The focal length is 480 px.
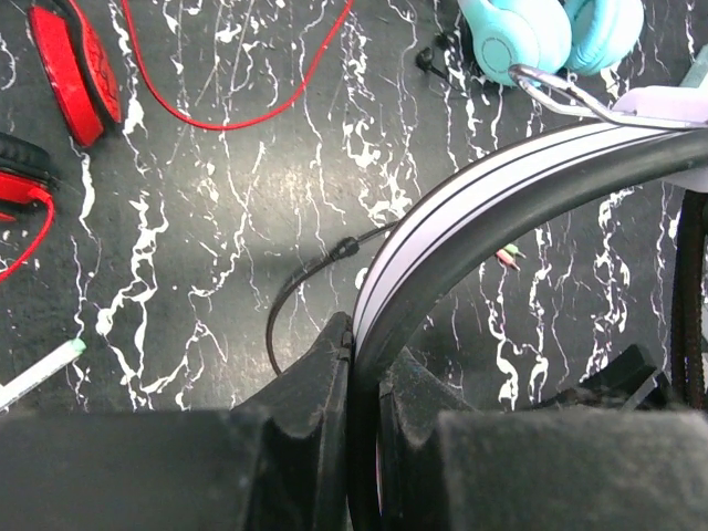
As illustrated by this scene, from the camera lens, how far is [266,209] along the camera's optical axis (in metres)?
0.413

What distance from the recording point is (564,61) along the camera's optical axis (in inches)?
18.31

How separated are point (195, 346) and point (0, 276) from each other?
0.146 m

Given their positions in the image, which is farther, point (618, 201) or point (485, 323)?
point (618, 201)

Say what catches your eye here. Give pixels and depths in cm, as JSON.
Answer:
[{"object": "white-and-black headphones", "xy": [465, 221], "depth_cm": 9.4}]

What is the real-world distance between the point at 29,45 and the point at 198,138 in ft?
0.431

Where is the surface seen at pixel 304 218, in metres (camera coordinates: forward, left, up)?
(0.423, 0.043, 0.041)

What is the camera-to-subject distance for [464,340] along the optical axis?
0.476 m

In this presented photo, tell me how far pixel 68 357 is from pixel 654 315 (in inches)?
23.74

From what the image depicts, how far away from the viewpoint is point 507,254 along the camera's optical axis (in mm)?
484

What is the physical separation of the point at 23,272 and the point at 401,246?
36.3cm

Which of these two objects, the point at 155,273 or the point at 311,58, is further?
the point at 311,58

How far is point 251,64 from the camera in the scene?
1.323 feet

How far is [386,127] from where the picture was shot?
441mm

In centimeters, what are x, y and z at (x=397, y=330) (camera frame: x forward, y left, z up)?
(9.6, -0.9, -1.3)

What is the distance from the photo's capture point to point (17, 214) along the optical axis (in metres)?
0.328

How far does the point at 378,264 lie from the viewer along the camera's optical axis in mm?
111

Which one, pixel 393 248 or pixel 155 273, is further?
pixel 155 273
